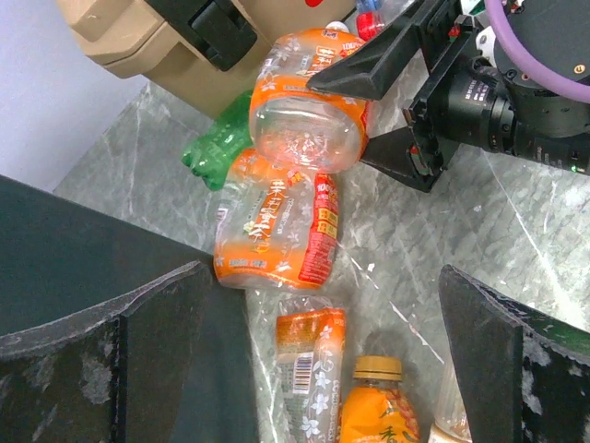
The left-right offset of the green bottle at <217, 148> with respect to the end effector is 12.6 cm to the left.
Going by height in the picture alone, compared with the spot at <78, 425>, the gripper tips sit higher.
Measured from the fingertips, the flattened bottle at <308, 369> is 20.8 cm away.
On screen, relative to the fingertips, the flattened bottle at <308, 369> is lower.
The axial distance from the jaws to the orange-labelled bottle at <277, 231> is 14.8 cm.
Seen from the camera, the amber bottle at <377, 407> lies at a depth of 30.6 cm.
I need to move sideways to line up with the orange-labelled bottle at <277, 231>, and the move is 5.3 cm to the left.
